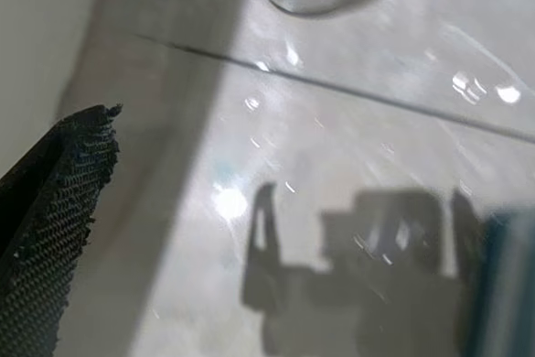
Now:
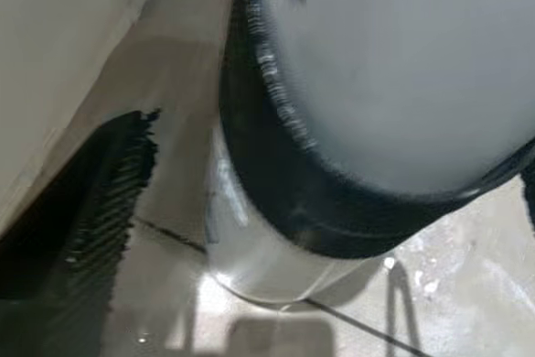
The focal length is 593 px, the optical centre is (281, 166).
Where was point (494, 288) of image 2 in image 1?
[436, 37]
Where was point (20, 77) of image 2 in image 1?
out of view
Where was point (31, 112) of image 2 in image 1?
out of view
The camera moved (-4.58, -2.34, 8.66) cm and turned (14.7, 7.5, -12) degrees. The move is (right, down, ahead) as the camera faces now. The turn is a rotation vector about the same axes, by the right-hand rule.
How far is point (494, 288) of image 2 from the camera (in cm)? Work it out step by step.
Match in image 1: (436, 37)
Lens distortion: small
With the camera's turn undone = (436, 37) rotated by (-14.7, -7.5, 12) degrees = (360, 217)
Disparity in x = 360 − 494 = -134 px
Pixels from centre = 360 − 281 = 79 px
Depth = (focal length × move right − pixels from centre × move ahead) ÷ disparity = (593 × (-4.58) − 79 × 8.66) ÷ (-134) = (-2715.94 − 684.14) ÷ (-134) = -3400.08 ÷ (-134) = 25.4 cm
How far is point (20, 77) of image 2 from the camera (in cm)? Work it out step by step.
Match in image 1: out of view, so can't triangulate
Depth by eye ≈ 20.7 cm
